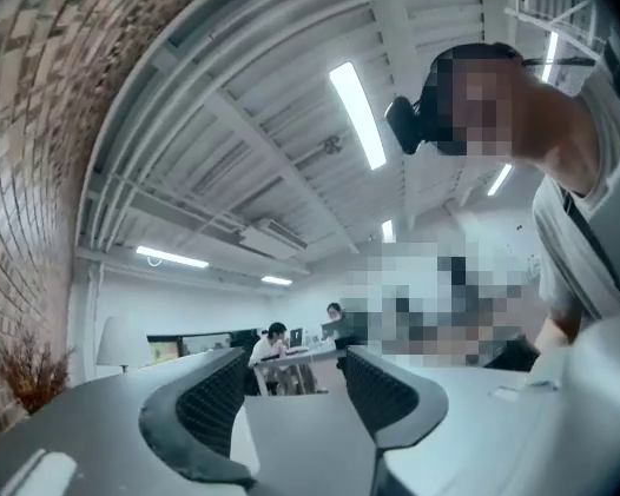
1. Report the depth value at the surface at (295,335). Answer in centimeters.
185.1 centimeters
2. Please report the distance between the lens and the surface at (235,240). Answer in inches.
109.8 inches
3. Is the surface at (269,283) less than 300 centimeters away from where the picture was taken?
No
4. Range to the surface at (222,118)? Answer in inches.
47.3 inches
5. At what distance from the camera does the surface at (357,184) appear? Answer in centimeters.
273.2 centimeters
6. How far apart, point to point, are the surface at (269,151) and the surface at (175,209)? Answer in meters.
1.482 meters
